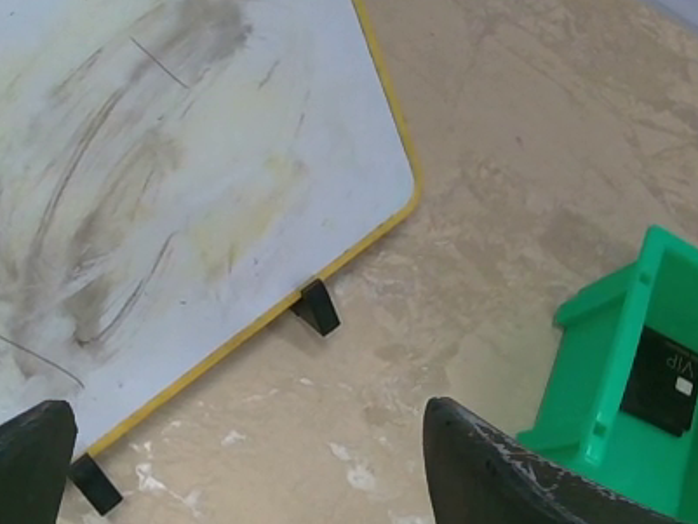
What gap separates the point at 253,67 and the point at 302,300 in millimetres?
123

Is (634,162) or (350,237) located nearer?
(350,237)

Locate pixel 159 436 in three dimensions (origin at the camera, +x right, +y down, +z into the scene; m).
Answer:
(-0.100, 0.091, 0.343)

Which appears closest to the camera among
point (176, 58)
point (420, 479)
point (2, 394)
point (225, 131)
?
point (2, 394)

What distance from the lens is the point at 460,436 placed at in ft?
0.40

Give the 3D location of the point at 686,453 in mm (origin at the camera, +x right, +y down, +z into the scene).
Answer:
(206, 118, 428)

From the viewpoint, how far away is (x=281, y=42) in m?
0.34

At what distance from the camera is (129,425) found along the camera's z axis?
317 millimetres

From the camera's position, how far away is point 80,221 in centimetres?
29.0

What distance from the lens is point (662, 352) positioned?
0.44 meters

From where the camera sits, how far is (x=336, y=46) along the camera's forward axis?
36.1 centimetres

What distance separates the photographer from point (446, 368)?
405mm

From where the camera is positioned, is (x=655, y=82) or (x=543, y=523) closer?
(x=543, y=523)

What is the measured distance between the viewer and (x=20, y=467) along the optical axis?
0.11 meters

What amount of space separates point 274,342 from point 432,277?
0.359 ft

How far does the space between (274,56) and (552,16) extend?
0.942ft

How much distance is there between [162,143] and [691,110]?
1.375 feet

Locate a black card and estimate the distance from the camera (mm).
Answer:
(669,378), 439 mm

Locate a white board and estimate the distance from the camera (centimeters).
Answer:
[51, 136], 27.7 centimeters
